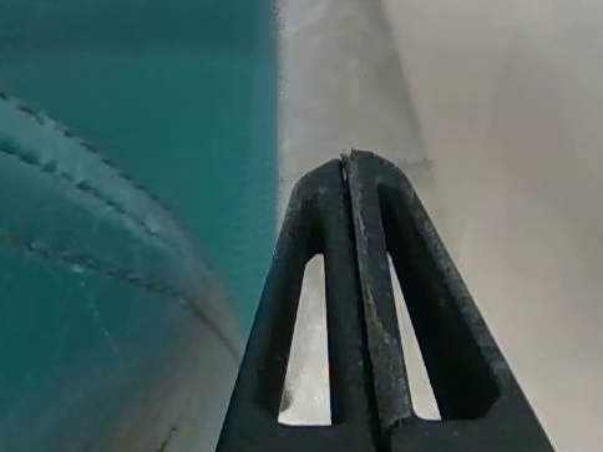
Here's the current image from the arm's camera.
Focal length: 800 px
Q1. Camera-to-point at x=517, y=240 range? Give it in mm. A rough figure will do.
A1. 676 mm.

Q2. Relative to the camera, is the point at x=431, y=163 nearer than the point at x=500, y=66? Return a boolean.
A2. False

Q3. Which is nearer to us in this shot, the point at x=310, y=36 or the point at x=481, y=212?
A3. The point at x=481, y=212.

